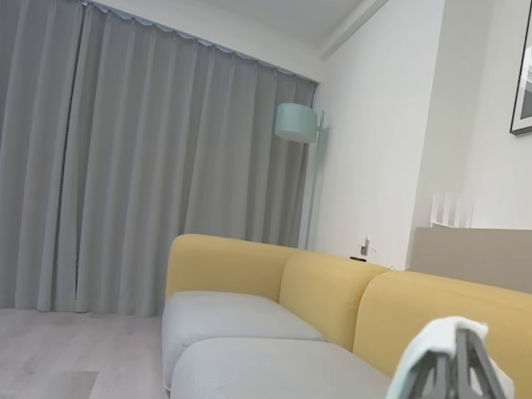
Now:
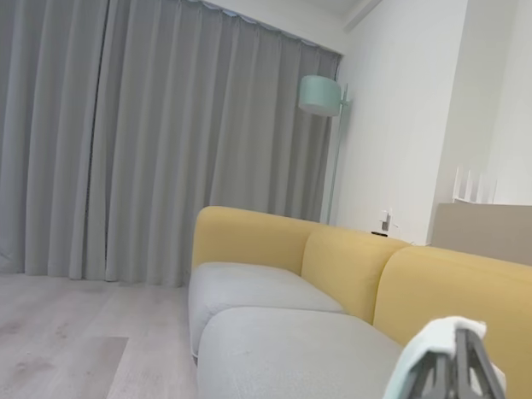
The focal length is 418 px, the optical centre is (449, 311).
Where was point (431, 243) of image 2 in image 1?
[411, 267]
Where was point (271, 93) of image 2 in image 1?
[247, 120]
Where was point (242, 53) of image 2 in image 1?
[217, 81]
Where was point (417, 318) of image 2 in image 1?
[397, 344]
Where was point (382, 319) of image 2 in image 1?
[362, 347]
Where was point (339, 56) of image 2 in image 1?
[315, 84]
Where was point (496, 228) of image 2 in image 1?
[474, 252]
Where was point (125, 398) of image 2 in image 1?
out of view
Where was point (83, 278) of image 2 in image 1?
[52, 309]
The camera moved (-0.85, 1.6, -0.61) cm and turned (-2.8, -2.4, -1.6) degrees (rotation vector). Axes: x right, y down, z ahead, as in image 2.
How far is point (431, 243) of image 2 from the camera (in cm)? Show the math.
Same point in image 1: (411, 267)
Lens distortion: small
Corrected for the turn = (411, 267) rotated by (2.8, 2.4, 1.6) degrees = (430, 246)
Disparity in y = 246 - 243 = 3 px, too small to triangulate
Depth: about 201.5 cm
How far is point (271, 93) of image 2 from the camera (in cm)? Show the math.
Same point in image 1: (247, 120)
Lens distortion: small
Corrected for the turn = (247, 120) rotated by (2.8, 2.4, 1.6) degrees = (269, 93)
Disparity in x = 269 - 271 = -2 px, too small to triangulate
Depth: about 326.2 cm
